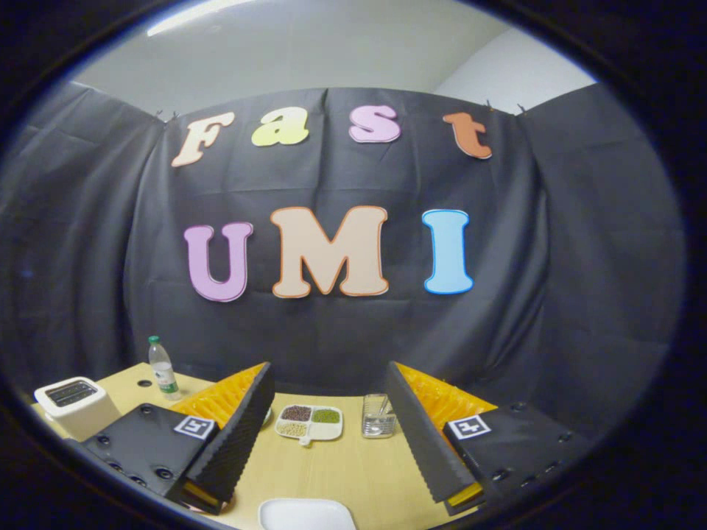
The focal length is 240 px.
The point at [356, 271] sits 75 centimeters from the camera.
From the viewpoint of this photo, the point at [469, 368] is 71 centimeters away.
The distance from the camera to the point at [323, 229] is 75 centimeters.
